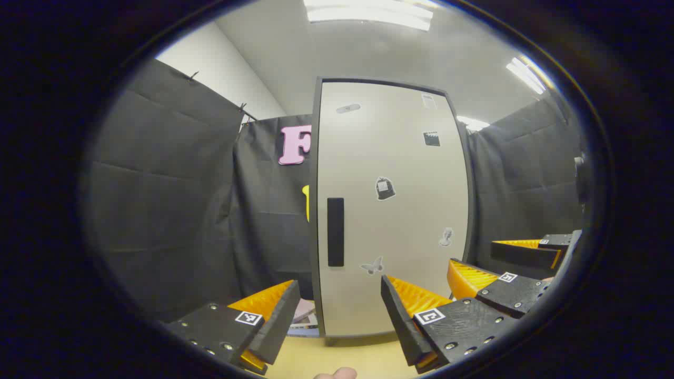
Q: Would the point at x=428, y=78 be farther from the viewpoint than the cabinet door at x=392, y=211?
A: yes
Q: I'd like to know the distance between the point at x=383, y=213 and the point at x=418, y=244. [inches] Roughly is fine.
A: roughly 5 inches
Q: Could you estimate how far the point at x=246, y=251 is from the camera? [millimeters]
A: roughly 916 millimeters
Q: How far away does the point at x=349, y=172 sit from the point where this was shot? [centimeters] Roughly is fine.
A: roughly 34 centimeters
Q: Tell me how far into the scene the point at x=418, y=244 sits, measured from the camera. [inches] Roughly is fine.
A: roughly 13 inches
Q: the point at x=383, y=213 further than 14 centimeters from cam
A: yes
